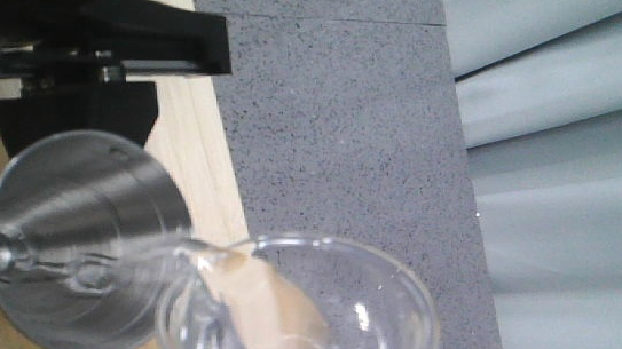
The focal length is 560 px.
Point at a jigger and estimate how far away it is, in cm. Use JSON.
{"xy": [81, 200], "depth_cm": 12.5}
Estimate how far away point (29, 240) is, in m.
0.122
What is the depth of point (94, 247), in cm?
13.1
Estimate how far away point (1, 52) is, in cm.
13.2
